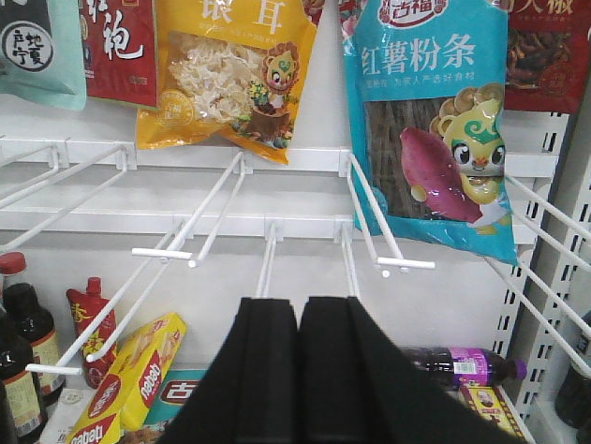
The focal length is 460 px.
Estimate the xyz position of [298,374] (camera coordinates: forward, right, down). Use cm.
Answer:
(9.0, 0.1, 2.9)

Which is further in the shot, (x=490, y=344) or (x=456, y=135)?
(x=490, y=344)

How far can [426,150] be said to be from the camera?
1.618 ft

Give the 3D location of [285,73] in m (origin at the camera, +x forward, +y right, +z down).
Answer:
(0.523, -0.012, -0.170)

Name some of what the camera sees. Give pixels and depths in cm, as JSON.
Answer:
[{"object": "mint-green pouch", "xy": [35, 53], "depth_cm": 29.5}, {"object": "blue pouch", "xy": [433, 128], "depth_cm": 48.4}, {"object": "orange-yellow pouch", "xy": [232, 73], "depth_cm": 49.9}]

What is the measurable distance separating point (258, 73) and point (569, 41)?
0.34 meters

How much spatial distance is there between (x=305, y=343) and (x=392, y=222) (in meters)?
0.47

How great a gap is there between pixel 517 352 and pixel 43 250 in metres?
0.76

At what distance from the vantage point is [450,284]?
70.2 cm

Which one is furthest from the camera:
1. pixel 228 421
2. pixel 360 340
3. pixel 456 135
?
pixel 456 135

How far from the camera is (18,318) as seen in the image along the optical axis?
618 millimetres

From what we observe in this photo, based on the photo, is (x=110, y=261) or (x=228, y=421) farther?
(x=110, y=261)

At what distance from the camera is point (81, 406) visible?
2.145 ft

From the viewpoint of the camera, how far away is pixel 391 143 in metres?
0.52

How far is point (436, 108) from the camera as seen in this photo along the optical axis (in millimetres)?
477

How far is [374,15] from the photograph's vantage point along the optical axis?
493 millimetres

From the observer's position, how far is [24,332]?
0.62 m

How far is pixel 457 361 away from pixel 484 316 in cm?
8.4
